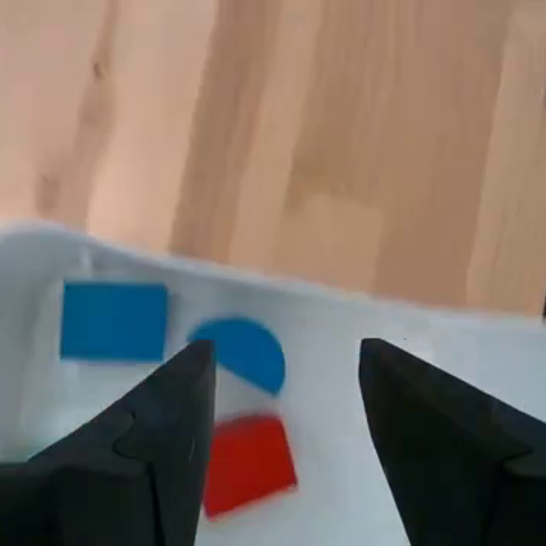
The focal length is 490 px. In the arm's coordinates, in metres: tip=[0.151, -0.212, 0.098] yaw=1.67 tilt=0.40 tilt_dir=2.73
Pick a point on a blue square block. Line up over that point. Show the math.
Blue square block: at (114, 322)
Where the gripper would land: (211, 321)
Offset right in the image ≈ -0.041 m
Offset up in the image ≈ 0.002 m
Image right, in the arm's axes = (cos(yaw), sin(yaw)) = (cos(1.67), sin(1.67)) = (-0.099, 0.995)
Image up, in the arm's axes = (-sin(yaw), cos(yaw)) = (-0.995, -0.099)
Move = offset right · image right + offset up · image up = -0.041 · (-0.099, 0.995) + 0.002 · (-0.995, -0.099) = (0.002, -0.041) m
Goal = tip + move = (0.151, -0.212) + (0.002, -0.041) = (0.153, -0.253) m
Length of the move = √(0.002² + (-0.041)²) = 0.041 m
Already lined up (within 0.02 m)? 0.041 ≥ 0.02, so no
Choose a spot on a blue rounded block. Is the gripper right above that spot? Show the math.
Blue rounded block: at (246, 349)
Where the gripper would land: (211, 321)
Offset right in the image ≈ 0.015 m
Offset up in the image ≈ -0.013 m
Image right, in the arm's axes = (cos(yaw), sin(yaw)) = (cos(1.67), sin(1.67)) = (-0.099, 0.995)
Image up, in the arm's axes = (-sin(yaw), cos(yaw)) = (-0.995, -0.099)
Move = offset right · image right + offset up · image up = 0.015 · (-0.099, 0.995) + (-0.013) · (-0.995, -0.099) = (0.011, 0.016) m
Goal = tip + move = (0.151, -0.212) + (0.011, 0.016) = (0.162, -0.196) m
Length of the move = √(0.011² + 0.016²) = 0.019 m
Lined up (within 0.02 m)? 0.019 < 0.02, so yes
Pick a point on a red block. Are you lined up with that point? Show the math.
Red block: at (249, 464)
Where the gripper would land: (211, 321)
Offset right in the image ≈ 0.012 m
Offset up in the image ≈ -0.058 m
Image right, in the arm's axes = (cos(yaw), sin(yaw)) = (cos(1.67), sin(1.67)) = (-0.099, 0.995)
Image up, in the arm's axes = (-sin(yaw), cos(yaw)) = (-0.995, -0.099)
Move = offset right · image right + offset up · image up = 0.012 · (-0.099, 0.995) + (-0.058) · (-0.995, -0.099) = (0.057, 0.018) m
Goal = tip + move = (0.151, -0.212) + (0.057, 0.018) = (0.208, -0.194) m
Length of the move = √(0.057² + 0.018²) = 0.060 m
Lined up (within 0.02 m)? 0.060 ≥ 0.02, so no
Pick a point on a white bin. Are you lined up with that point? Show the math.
White bin: at (21, 260)
Where the gripper would land: (211, 321)
Offset right in the image ≈ -0.068 m
Offset up in the image ≈ 0.025 m
Image right, in the arm's axes = (cos(yaw), sin(yaw)) = (cos(1.67), sin(1.67)) = (-0.099, 0.995)
Image up, in the arm's axes = (-sin(yaw), cos(yaw)) = (-0.995, -0.099)
Move = offset right · image right + offset up · image up = -0.068 · (-0.099, 0.995) + 0.025 · (-0.995, -0.099) = (-0.018, -0.070) m
Goal = tip + move = (0.151, -0.212) + (-0.018, -0.070) = (0.133, -0.282) m
Length of the move = √((-0.018)² + (-0.070)²) = 0.072 m
Lined up (within 0.02 m)? 0.072 ≥ 0.02, so no
